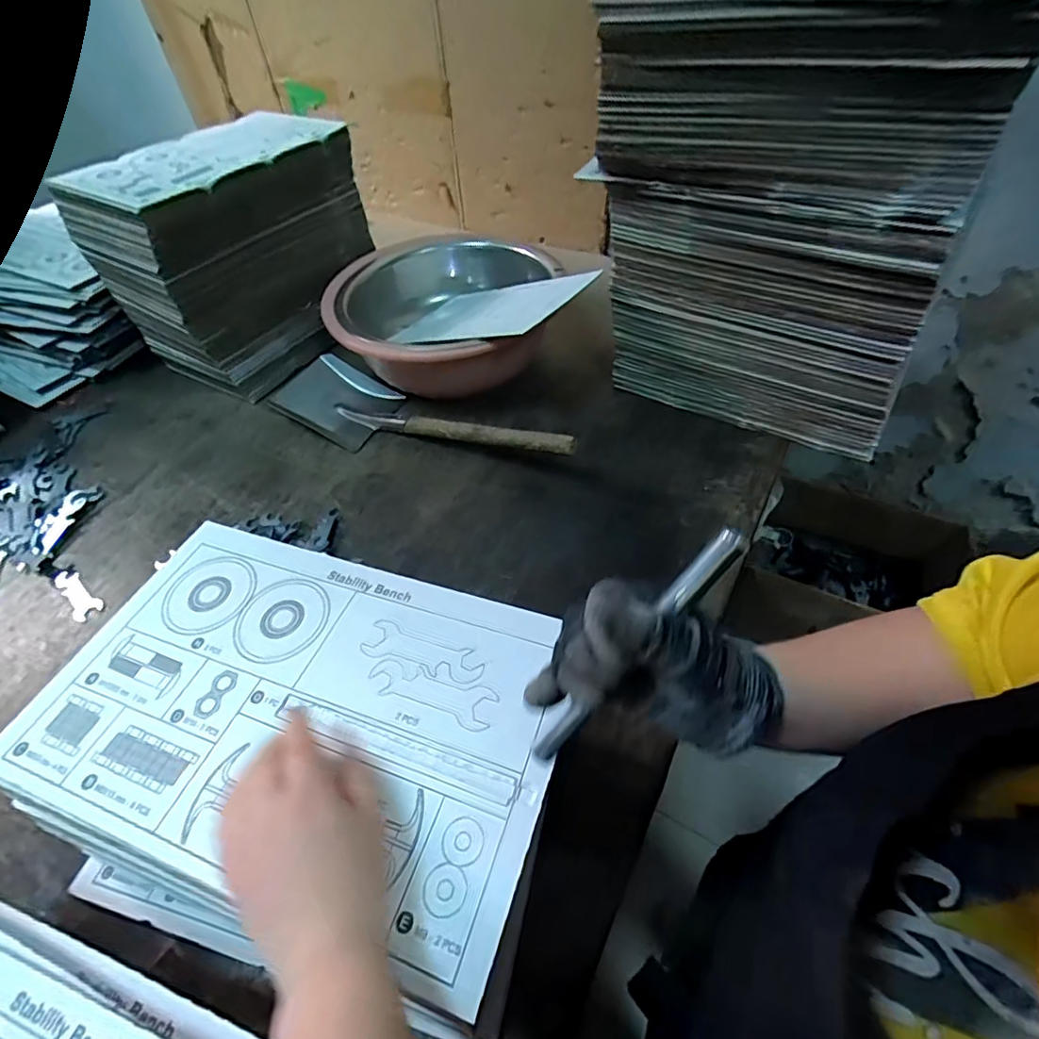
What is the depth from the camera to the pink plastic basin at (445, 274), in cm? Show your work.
Opposite edges: (324, 325), (544, 325)
True span parallel to the image plane ≈ 35.8 cm
Span in pixels = 544 - 324 = 220 px
Focal length ≈ 530 px
Depth = focal length * true span / span in pixels = 530 * 35.8 / 220 = 86.2 cm
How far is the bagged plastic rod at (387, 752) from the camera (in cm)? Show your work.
Opposite edges: (278, 718), (522, 779)
True span parallel to the image plane ≈ 16.4 cm
Span in pixels = sqrt((522 - 278)^2 + (779 - 718)^2) = 252 px
Depth = focal length * true span / span in pixels = 530 * 16.4 / 252 = 34.5 cm
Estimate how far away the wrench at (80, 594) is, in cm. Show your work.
Opposite edges: (61, 571), (91, 617)
True span parallel to the image plane ≈ 6.8 cm
Span in pixels = sqrt((91 - 61)^2 + (617 - 571)^2) = 55 px
Depth = focal length * true span / span in pixels = 530 * 6.8 / 55 = 65.5 cm
